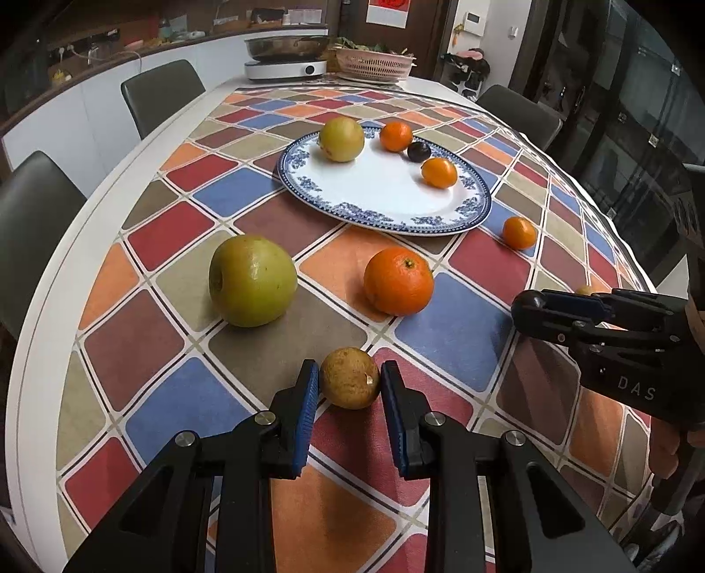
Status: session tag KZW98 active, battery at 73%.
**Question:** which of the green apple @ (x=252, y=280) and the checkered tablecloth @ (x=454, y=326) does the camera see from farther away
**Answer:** checkered tablecloth

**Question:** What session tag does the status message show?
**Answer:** The session tag is KZW98.

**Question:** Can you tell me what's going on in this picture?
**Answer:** A black gripper holds a small round brown fruit over a table with a colorful checkered covering, where apples, oranges and other fruit sit on and around a blue-patterned plate, while another gripper works at the right.

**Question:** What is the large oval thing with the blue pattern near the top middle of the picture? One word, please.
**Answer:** Plate

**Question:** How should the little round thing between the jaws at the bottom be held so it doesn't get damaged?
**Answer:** Grip it gently and evenly from both sides, so it neither gets crushed nor slips out.

